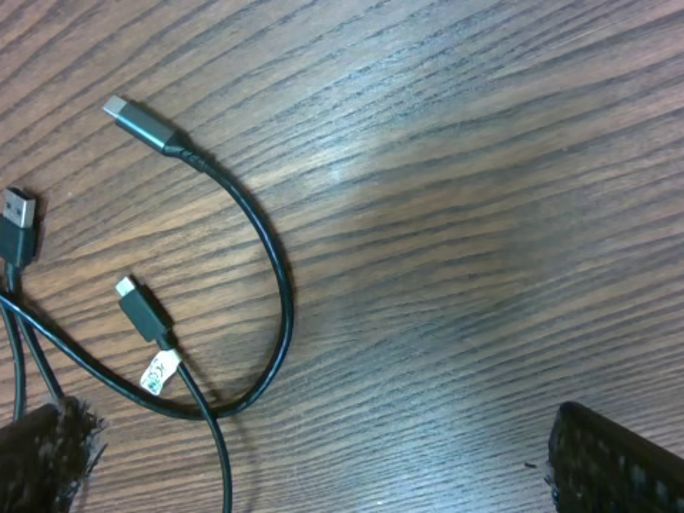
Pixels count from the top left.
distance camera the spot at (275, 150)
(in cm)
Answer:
approx. 16.6 centimeters
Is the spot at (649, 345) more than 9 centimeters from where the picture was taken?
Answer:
yes
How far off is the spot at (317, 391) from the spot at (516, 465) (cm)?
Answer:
approx. 8.2 centimeters
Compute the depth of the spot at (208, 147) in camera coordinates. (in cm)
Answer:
approx. 16.9 centimeters
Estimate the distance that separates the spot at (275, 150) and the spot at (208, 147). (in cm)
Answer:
approx. 2.6 centimeters
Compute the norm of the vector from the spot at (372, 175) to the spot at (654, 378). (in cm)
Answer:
approx. 12.2 centimeters
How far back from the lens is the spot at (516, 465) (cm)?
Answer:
approx. 17.9 centimeters
